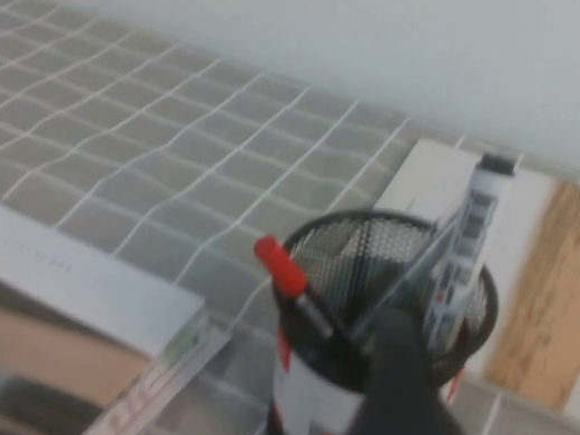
marker (x, y) ... x=467, y=233
camera range to the spot at pixel x=334, y=97 ... 23.8 inches
depth to the red pen ... 9.9 inches
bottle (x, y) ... Not in frame
